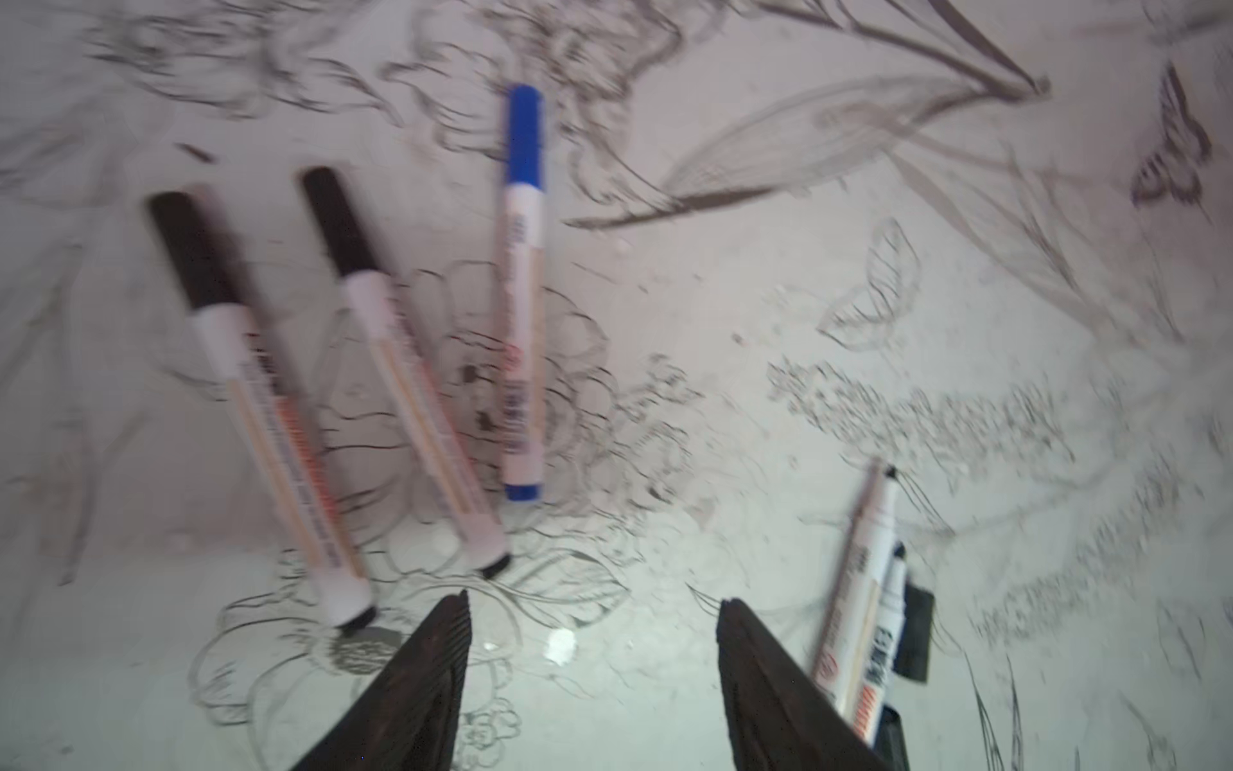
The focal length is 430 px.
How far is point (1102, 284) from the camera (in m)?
0.230
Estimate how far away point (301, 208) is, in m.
0.147
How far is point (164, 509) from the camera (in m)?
0.135
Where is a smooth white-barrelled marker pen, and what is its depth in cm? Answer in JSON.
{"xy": [263, 408], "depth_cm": 14.0}
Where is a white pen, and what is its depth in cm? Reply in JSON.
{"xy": [871, 541], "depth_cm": 17.9}
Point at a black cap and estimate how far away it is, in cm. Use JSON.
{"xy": [177, 218], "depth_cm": 13.4}
